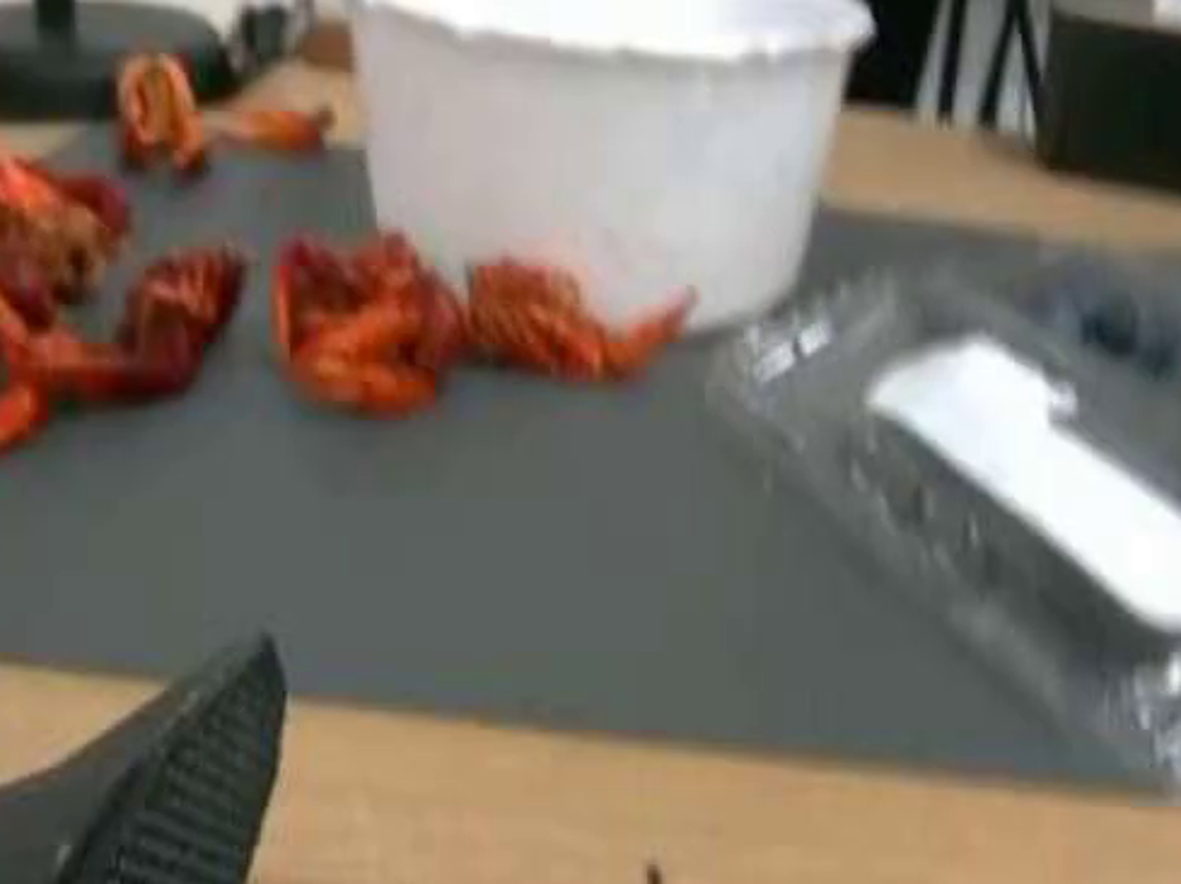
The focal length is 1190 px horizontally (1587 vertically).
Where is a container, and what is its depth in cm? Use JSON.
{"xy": [607, 109], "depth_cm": 40.7}
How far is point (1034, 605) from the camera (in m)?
0.33
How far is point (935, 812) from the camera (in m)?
0.27
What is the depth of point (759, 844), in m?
0.26
